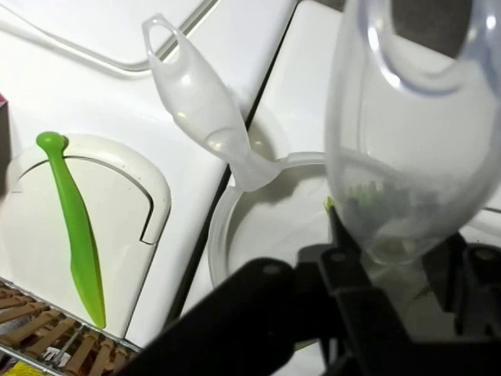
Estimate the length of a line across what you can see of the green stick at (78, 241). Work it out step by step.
Real span ≈ 17.5 cm
Edges: (50, 131), (101, 328)
Span in the image = √((101 − 50)² + (328 − 131)²) = 203 px
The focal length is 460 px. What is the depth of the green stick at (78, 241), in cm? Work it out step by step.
Distance = focal length × real span / span in the image = 460 × 17.5 / 203 = 39.7 cm
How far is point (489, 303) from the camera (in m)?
0.100
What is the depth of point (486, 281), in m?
0.112
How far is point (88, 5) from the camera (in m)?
0.368
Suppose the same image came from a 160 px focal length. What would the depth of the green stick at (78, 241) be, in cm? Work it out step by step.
Distance = focal length × real span / span in the image = 160 × 17.5 / 203 = 13.8 cm
